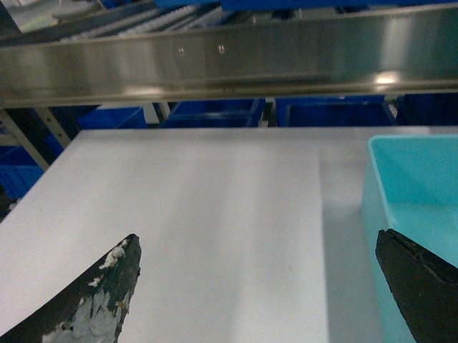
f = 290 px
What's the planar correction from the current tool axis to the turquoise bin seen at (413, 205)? 20.7 cm to the right / 13.4 cm down
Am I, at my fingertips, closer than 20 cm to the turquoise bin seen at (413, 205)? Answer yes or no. No
